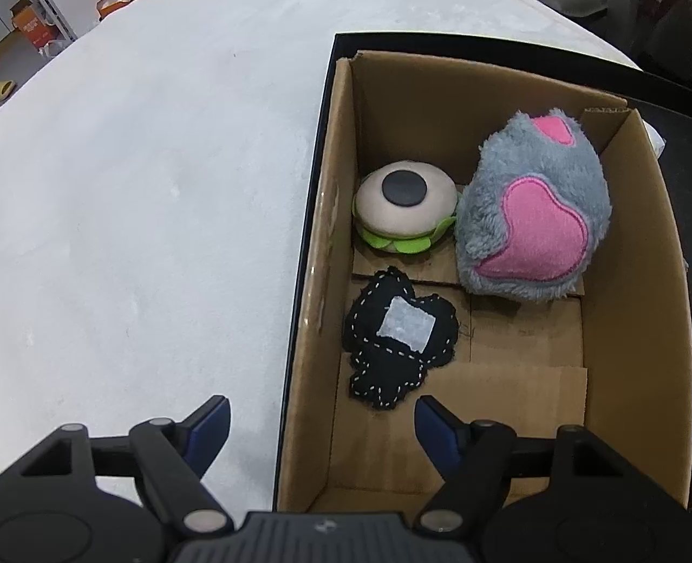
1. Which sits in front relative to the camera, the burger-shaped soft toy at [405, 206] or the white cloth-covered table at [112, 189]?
The burger-shaped soft toy
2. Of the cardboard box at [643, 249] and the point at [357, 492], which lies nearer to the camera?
The cardboard box at [643, 249]
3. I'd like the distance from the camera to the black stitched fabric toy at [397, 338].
195 millimetres
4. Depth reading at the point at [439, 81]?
176 millimetres
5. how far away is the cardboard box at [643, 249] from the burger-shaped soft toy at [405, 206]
125 millimetres
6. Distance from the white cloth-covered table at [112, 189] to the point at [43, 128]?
200 millimetres
